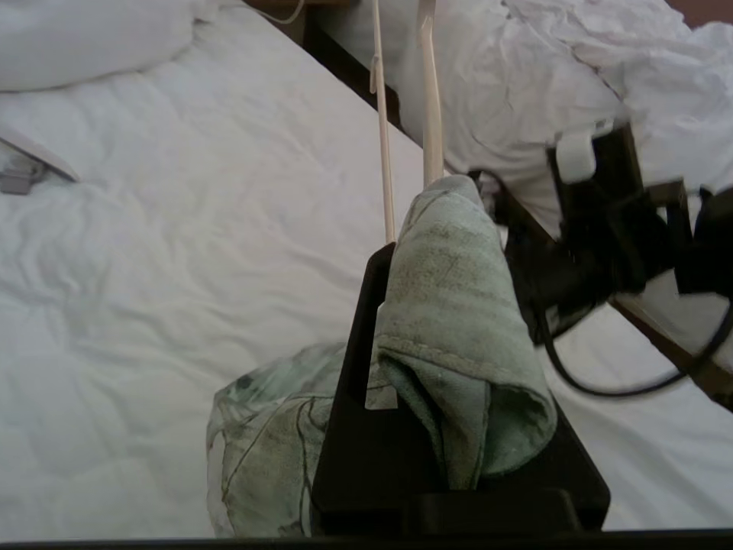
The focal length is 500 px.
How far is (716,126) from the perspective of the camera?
0.899 meters

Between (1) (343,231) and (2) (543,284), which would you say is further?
(1) (343,231)

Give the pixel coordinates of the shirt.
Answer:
[450,321]

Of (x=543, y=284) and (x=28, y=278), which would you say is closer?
(x=543, y=284)

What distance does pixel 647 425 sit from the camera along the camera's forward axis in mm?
498

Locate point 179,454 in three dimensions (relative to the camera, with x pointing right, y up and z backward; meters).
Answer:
(-0.149, -0.144, -0.396)

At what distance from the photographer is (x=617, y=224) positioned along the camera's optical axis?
0.328m

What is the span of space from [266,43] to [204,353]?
0.774 metres

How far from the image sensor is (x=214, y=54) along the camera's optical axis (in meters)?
0.932

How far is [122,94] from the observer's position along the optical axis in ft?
2.587

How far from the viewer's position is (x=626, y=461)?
46.8cm

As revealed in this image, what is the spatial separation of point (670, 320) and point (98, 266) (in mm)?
1087

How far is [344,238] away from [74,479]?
0.369 metres

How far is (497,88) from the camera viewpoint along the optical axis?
1.095 m

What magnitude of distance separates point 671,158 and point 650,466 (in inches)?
25.01

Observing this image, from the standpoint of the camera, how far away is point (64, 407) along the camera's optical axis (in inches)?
16.13

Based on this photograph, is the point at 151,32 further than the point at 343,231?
Yes

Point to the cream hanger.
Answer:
[431,114]

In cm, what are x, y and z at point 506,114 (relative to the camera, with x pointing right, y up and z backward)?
(31.0, 35.6, -109.8)
